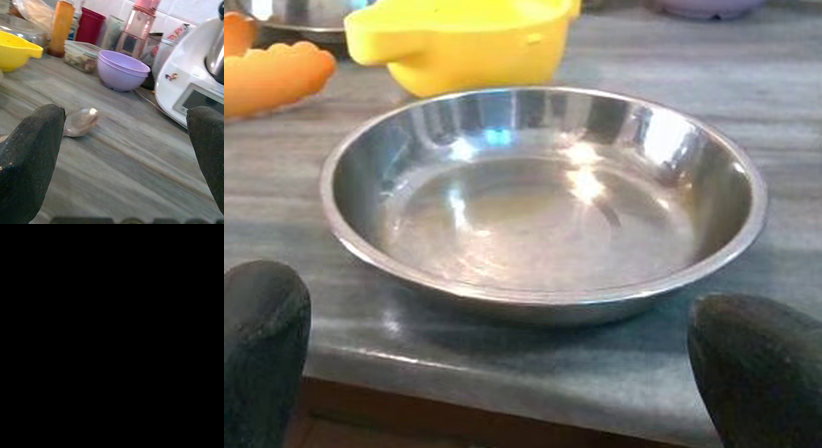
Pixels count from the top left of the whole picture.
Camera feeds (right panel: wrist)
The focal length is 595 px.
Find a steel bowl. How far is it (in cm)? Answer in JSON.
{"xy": [542, 201], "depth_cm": 25.3}
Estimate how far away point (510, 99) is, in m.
0.28
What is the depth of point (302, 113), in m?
0.33
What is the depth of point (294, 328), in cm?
8.9
